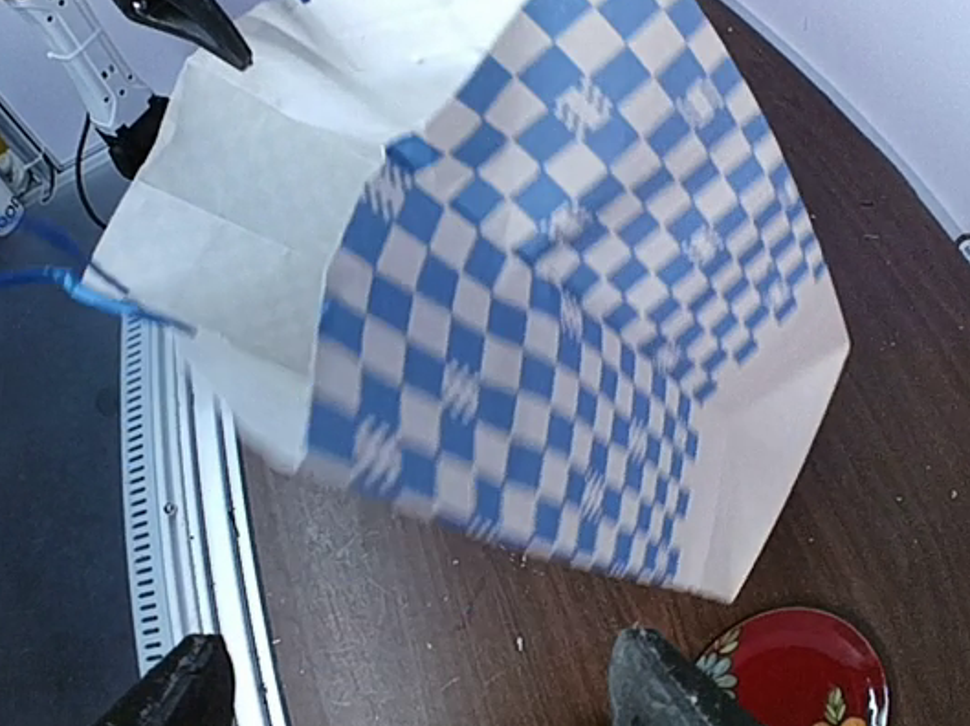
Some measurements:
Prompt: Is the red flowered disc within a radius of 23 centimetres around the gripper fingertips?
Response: No

